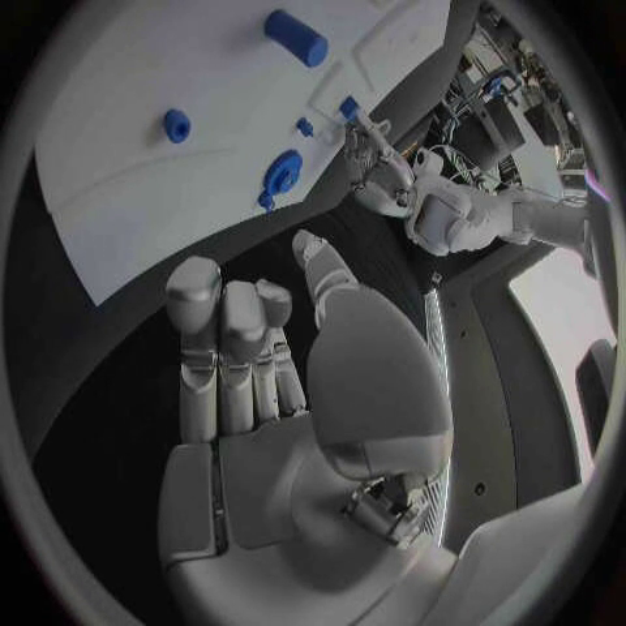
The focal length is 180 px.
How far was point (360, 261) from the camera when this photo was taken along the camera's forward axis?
1.470 m

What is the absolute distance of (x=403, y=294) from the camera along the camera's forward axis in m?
1.898

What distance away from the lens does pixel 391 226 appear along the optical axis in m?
2.249

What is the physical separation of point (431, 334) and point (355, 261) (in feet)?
4.609

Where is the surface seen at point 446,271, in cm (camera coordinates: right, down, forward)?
(207.2, -49.5, 211.7)

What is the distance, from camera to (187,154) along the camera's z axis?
0.089 m

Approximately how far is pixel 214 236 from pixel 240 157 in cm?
12.7

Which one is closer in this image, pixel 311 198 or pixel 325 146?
pixel 325 146

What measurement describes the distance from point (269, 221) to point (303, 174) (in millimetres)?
118

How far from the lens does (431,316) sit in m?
2.080

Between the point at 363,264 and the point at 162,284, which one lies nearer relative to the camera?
the point at 162,284

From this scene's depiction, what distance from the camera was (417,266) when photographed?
7.442ft

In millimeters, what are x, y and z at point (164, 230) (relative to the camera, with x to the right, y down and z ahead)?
(-136, -63, 128)

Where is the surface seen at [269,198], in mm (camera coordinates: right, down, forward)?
(-54, -130, 227)

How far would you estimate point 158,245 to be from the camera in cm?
13.4

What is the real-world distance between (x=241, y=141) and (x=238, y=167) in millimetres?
28

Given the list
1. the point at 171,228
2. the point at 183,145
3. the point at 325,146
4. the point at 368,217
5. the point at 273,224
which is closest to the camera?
the point at 183,145

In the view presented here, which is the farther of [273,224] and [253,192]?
[273,224]

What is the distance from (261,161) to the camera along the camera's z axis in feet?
0.546

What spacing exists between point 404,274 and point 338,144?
2.211 metres

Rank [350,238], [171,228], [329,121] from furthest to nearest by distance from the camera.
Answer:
1. [350,238]
2. [329,121]
3. [171,228]

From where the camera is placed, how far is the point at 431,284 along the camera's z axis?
2.260 meters

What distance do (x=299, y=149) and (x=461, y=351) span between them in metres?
2.177
